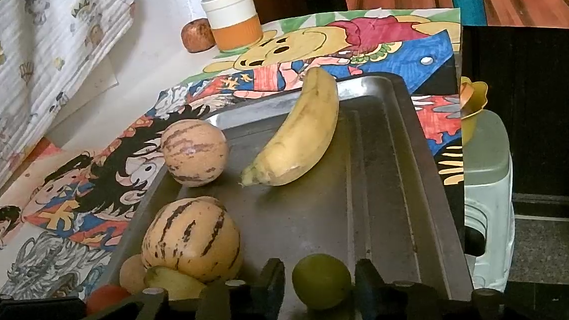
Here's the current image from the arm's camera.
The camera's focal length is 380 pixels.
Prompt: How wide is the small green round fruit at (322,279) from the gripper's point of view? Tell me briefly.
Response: Maybe 1.0 inches.

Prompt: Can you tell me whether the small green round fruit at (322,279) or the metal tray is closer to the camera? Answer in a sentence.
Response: It's the small green round fruit.

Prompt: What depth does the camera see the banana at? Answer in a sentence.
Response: It's roughly 9.6 inches from the lens.

